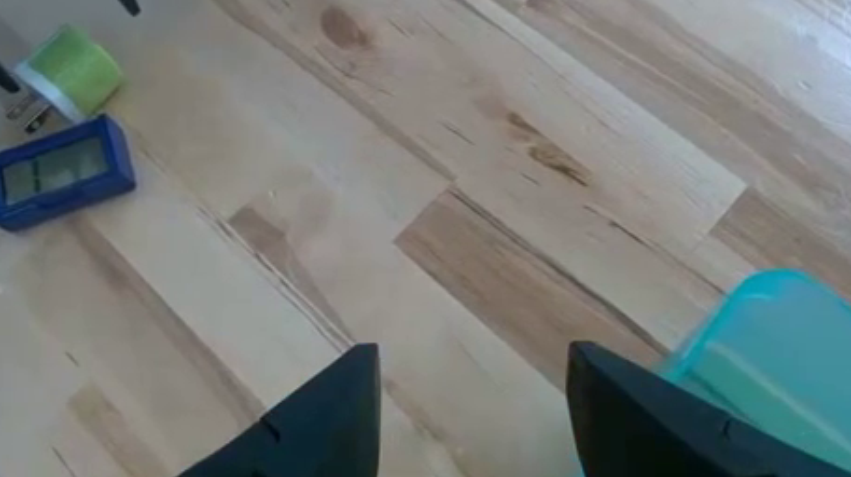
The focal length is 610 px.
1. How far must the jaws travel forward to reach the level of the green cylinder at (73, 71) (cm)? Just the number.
19.9
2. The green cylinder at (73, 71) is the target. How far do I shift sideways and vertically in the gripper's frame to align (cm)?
left by 17.8 / up by 4.0
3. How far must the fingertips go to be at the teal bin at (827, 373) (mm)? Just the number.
210
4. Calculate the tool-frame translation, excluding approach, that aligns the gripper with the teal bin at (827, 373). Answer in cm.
right by 15.4 / down by 7.5
